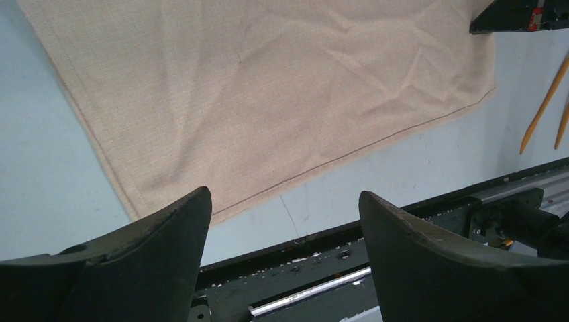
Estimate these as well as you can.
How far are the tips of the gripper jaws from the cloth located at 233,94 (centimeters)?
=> I estimate 15.1cm.
